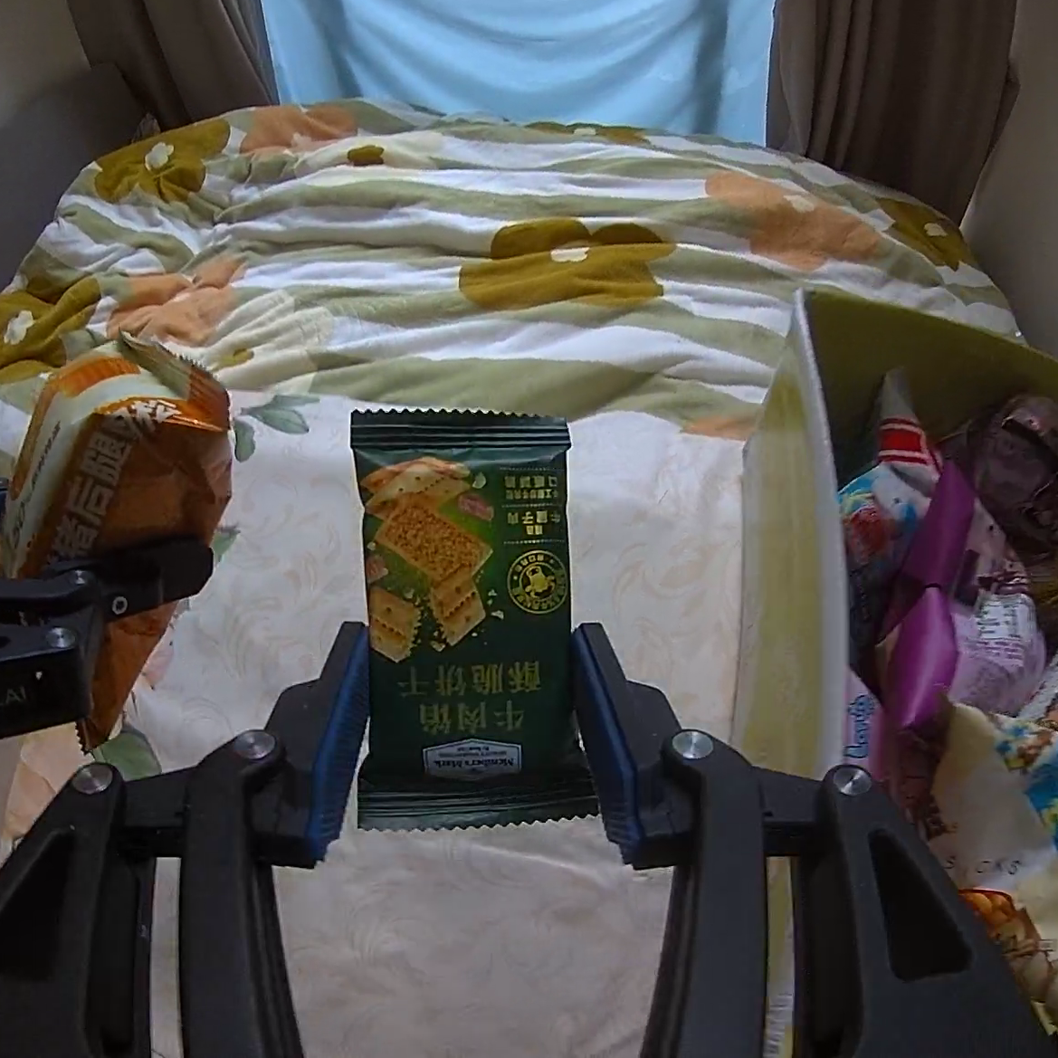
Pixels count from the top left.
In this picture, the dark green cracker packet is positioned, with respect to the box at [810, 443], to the left.
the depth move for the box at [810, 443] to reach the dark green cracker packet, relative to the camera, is closer
